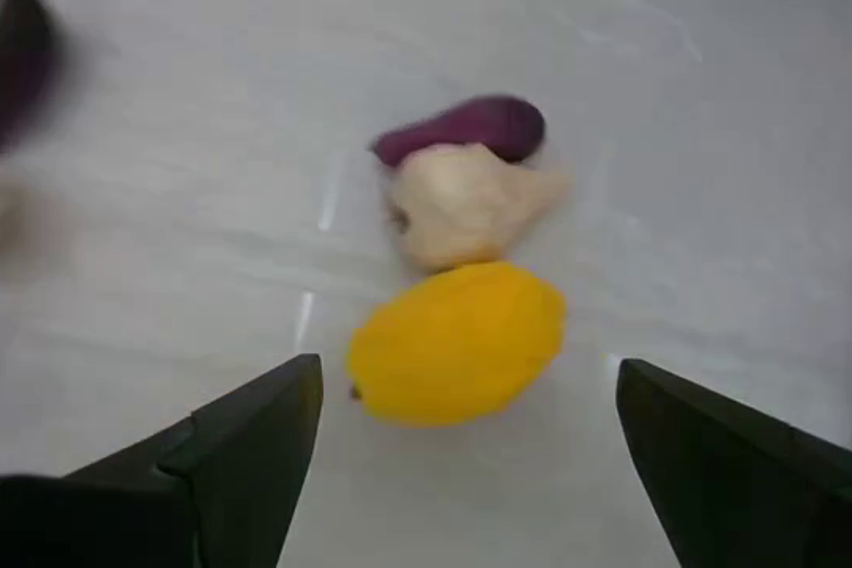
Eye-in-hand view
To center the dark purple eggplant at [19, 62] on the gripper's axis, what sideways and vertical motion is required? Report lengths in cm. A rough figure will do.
15 centimeters left, 7 centimeters up.

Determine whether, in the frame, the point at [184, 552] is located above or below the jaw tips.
Below.

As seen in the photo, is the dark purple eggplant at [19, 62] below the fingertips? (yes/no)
No.

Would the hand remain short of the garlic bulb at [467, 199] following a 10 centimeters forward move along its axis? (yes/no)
No

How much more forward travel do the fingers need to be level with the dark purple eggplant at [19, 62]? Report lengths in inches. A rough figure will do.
Approximately 4 inches.

